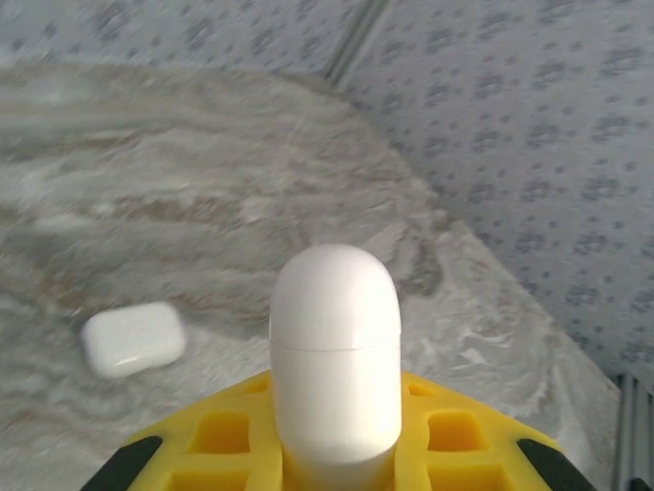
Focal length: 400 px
The spot at (283,181) is how far from the camera?

Somewhere near 472 mm.

What distance separates the spot at (232,135) from the camera?

Approximately 476 mm.

Identify whichever of the spot at (181,268) and the spot at (292,420) lies farther from the camera.

The spot at (181,268) is further.

